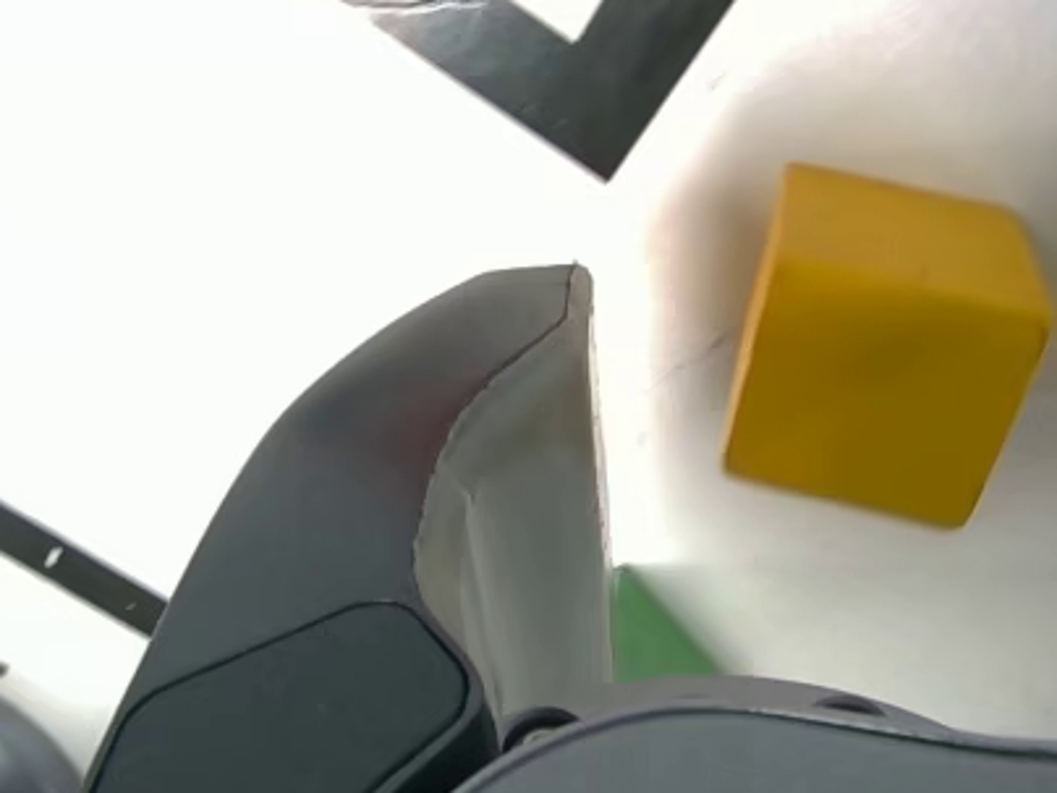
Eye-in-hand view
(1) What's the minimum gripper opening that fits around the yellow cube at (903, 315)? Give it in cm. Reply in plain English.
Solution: The span of the yellow cube at (903, 315) from edge to edge is 4.1 cm.
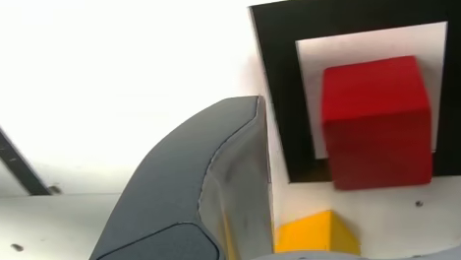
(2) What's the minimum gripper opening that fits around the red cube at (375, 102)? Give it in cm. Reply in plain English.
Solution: The span of the red cube at (375, 102) from edge to edge is 3.9 cm.
